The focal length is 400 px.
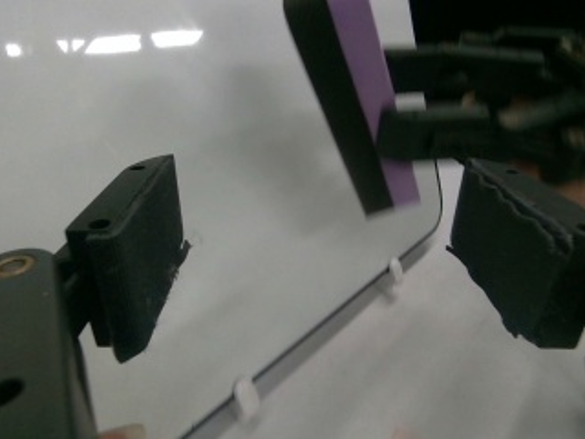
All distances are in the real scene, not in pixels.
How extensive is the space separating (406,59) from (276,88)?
87 mm

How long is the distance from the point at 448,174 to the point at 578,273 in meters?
0.500

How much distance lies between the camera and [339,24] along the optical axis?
0.463ft

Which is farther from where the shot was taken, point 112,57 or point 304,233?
point 304,233

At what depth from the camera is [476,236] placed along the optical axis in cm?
9.3

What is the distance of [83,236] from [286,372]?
0.231 m

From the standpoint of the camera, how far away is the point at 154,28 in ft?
0.634

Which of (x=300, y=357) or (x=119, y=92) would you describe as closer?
(x=119, y=92)

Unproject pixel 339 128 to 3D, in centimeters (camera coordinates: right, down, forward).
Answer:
(1.9, -3.8, 16.4)

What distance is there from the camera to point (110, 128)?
179 mm

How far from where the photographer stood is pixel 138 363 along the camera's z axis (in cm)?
18.7

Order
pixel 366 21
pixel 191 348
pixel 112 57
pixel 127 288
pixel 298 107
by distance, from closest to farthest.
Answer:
pixel 127 288 < pixel 366 21 < pixel 112 57 < pixel 191 348 < pixel 298 107

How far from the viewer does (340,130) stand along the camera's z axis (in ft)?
0.541

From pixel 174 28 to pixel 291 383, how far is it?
228 millimetres

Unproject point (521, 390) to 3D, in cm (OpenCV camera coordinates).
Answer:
(18.5, 13.8, 31.7)

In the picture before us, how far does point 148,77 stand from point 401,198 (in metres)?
0.134

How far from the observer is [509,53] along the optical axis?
7.41 inches

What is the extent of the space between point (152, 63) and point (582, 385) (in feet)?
1.352

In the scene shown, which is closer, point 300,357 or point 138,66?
point 138,66

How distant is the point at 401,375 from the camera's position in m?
0.297

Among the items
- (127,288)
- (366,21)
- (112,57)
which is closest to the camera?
(127,288)

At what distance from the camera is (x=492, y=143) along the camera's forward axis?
0.155 meters

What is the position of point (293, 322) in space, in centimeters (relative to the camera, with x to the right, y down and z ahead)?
(0.1, 6.8, 25.9)
